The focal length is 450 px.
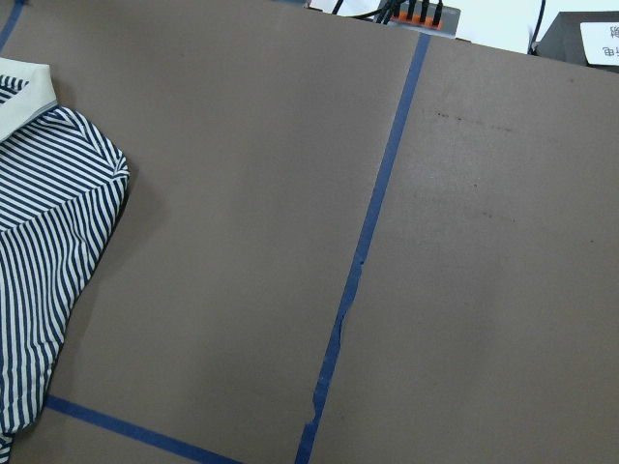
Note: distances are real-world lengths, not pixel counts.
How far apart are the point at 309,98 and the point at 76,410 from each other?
0.324 metres

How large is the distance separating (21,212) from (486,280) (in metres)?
0.403

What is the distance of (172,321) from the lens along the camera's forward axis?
364 millimetres

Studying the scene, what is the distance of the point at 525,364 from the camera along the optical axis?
338 mm

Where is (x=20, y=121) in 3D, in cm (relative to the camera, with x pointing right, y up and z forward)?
(-26.4, 9.9, 40.5)

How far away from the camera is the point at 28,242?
390 millimetres

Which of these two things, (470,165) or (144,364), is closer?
(144,364)

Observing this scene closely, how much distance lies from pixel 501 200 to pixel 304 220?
0.541 feet

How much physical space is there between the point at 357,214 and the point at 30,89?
322mm

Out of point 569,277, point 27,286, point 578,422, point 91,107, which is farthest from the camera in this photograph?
point 91,107

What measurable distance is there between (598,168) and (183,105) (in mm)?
366

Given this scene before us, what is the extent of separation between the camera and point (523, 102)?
0.392m

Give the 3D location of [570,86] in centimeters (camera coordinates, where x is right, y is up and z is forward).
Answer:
(22.8, 12.7, 39.3)

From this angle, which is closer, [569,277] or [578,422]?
[578,422]

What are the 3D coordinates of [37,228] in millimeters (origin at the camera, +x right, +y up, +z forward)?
(-239, 2, 391)

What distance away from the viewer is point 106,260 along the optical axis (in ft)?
1.259

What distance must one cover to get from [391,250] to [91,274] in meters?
0.253

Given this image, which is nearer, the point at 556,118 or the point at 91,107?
the point at 556,118

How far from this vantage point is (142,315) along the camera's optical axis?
36.8 cm

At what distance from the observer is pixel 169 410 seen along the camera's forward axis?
34.6cm

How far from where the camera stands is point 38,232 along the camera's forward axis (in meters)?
0.390

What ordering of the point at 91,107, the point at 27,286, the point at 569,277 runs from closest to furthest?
1. the point at 569,277
2. the point at 27,286
3. the point at 91,107

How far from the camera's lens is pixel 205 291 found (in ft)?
1.210
